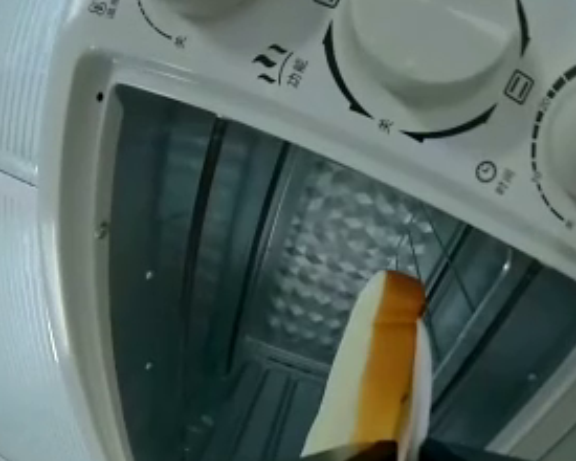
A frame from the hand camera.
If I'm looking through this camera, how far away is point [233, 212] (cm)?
33.2 centimeters

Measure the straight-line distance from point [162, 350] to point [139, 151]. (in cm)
13.5 centimeters

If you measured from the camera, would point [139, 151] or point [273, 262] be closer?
point [139, 151]

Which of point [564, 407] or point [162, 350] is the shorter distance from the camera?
point [564, 407]

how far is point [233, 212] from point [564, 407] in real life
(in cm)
31.3 centimeters

